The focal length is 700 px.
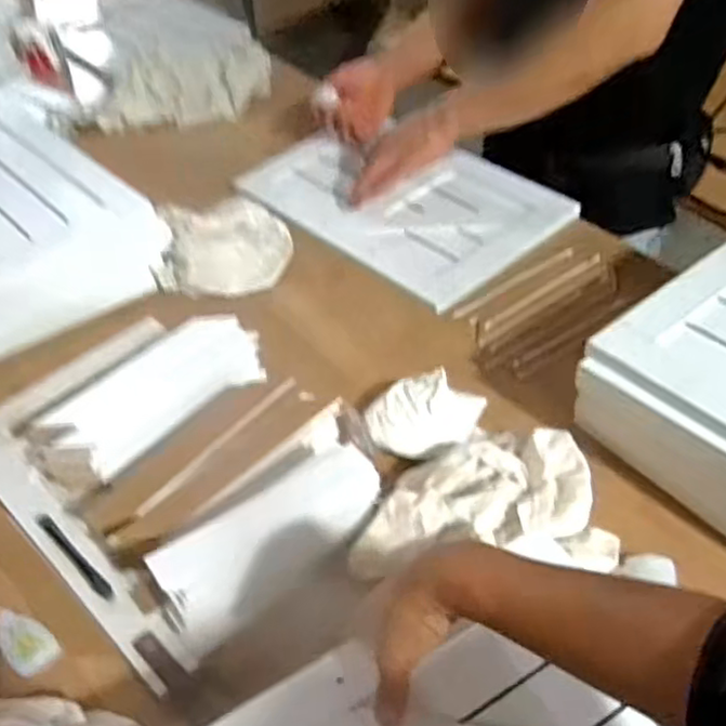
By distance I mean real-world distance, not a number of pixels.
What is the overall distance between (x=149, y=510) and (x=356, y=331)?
1.228 ft

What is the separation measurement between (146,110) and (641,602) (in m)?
1.222

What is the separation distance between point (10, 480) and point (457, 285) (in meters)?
0.566

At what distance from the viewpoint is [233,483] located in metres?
0.641

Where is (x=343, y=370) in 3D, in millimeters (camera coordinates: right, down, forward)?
(-26, 16, 845)

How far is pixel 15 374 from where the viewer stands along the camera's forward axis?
0.855 meters

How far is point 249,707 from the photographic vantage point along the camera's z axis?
42.5 cm

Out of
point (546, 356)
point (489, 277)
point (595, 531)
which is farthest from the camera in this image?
point (489, 277)

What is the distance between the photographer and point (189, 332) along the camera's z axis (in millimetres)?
796

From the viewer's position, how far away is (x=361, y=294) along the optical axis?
931 millimetres

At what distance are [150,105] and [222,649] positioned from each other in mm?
1024

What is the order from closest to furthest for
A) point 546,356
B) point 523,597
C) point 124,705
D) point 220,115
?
point 523,597 → point 124,705 → point 546,356 → point 220,115

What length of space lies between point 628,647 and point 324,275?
718 millimetres

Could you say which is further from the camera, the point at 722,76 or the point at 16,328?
the point at 722,76

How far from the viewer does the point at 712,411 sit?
60.0cm

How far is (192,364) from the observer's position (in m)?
0.756

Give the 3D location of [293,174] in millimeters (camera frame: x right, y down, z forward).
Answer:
(-106, -260, 1104)

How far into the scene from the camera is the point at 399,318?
89.5cm

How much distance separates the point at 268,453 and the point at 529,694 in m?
0.333

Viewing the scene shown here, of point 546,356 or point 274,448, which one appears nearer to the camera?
point 274,448

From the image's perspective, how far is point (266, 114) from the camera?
130.7 centimetres

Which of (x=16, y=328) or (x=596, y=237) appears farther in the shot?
(x=596, y=237)

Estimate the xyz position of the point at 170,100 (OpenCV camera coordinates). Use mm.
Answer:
(-333, -428, 1305)
